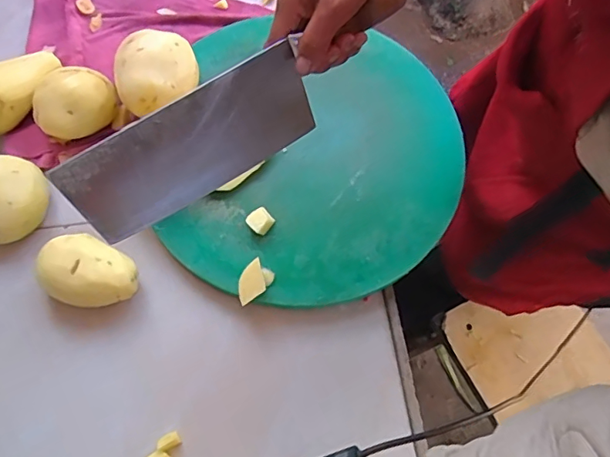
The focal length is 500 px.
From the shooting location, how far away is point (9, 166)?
1.887ft

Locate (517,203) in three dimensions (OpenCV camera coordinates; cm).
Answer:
(25.1, -3.0, 60.8)

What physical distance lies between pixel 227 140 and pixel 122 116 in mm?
256

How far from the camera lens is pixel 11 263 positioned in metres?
0.579

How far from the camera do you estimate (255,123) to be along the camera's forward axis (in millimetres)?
462

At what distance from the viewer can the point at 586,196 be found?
43.5 centimetres

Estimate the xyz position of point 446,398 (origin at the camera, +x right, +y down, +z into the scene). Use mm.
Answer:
(334, 401, 1218)

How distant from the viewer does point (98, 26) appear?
0.720 m

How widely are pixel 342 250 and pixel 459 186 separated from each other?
0.562 ft

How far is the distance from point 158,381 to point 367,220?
0.986 feet

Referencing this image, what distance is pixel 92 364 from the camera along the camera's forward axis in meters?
0.558

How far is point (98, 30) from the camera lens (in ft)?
2.343

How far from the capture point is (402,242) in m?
0.597

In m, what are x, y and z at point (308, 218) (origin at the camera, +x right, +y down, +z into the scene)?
(0.003, -0.013, 0.600)

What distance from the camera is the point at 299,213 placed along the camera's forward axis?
1.969 feet

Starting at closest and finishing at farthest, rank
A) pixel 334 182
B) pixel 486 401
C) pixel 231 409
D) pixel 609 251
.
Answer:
pixel 609 251
pixel 231 409
pixel 334 182
pixel 486 401

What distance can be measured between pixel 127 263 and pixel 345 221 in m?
0.254

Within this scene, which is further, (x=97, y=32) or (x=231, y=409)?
(x=97, y=32)

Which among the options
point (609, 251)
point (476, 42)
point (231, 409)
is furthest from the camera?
point (476, 42)

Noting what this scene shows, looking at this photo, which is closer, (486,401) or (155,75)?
(155,75)

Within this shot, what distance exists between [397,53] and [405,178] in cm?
18.9

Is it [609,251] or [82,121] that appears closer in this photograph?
[609,251]

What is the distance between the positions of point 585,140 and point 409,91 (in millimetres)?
397
